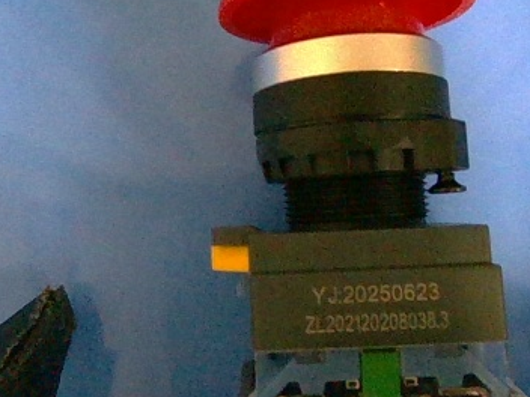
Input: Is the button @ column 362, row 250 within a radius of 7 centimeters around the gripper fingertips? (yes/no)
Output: yes
